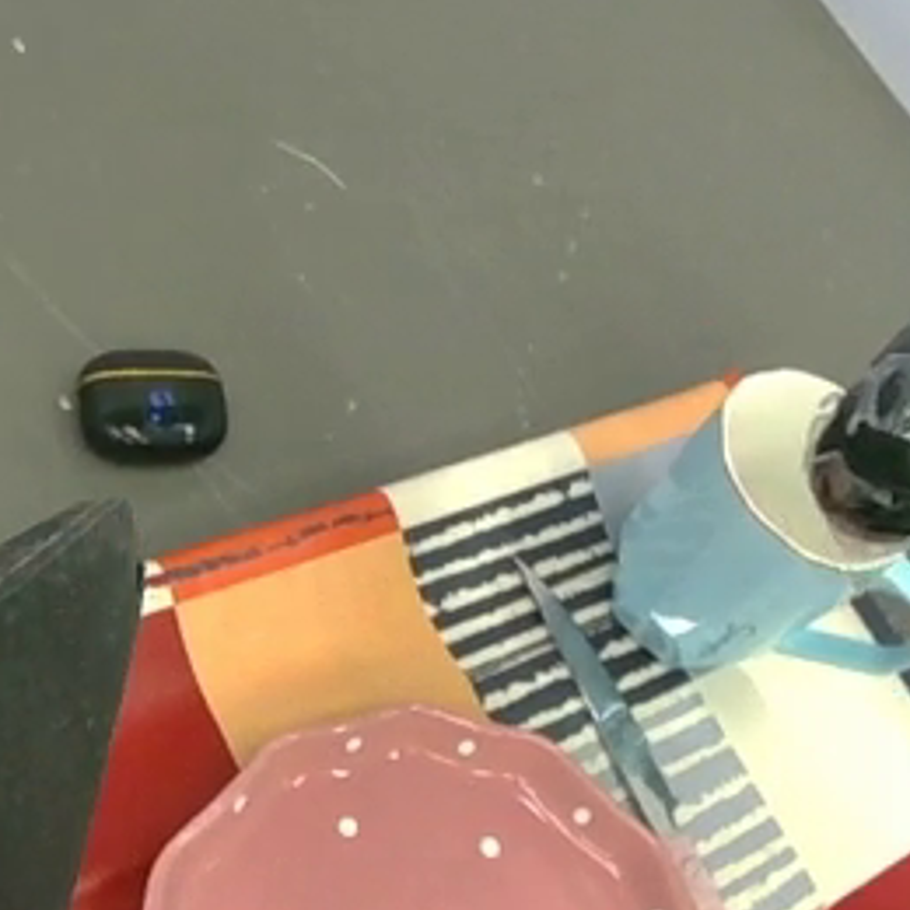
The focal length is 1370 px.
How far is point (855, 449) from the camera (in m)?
0.224
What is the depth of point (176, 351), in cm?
51.4
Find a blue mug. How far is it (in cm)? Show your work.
Pixel: (729, 554)
Endpoints: (772, 650), (778, 374)
Size in pixels = √((778 − 772)² + (650 − 374)²) = 276 px
Real size ≈ 10.3 cm
Distance = focal length × real size ÷ size in pixels = 1370 × 10.3 ÷ 276 = 51.1 cm
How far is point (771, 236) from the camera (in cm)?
74.9
